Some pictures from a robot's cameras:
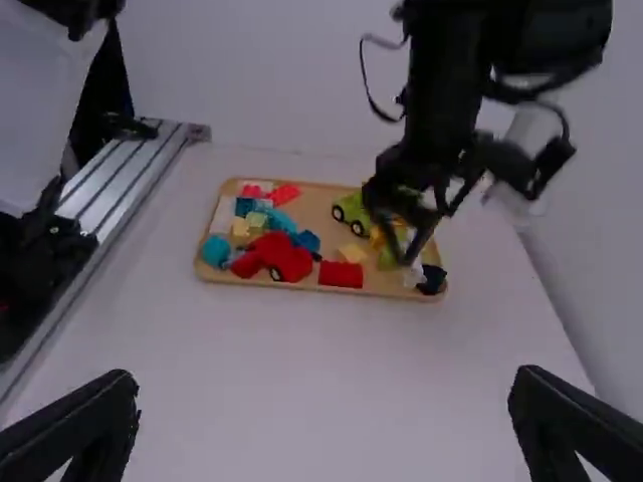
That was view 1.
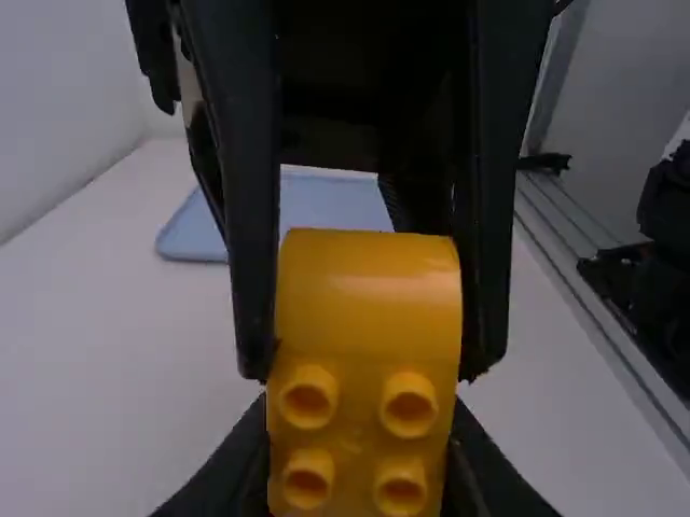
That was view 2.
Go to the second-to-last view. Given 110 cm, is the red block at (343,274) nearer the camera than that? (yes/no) Yes
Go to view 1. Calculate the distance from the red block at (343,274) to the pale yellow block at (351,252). My estimate is 5.3 cm.
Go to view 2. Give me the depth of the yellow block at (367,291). 6.9 cm or so.
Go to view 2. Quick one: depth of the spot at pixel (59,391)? Close to 33.2 cm.
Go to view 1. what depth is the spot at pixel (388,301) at Maybe 57.2 cm.
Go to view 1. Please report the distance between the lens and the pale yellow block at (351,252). Its depth is about 61.2 cm.
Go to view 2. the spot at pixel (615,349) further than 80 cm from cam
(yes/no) No
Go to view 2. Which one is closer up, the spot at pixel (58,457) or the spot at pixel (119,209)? The spot at pixel (58,457), by the look of it.
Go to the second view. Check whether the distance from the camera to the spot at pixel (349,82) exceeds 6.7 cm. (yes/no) Yes
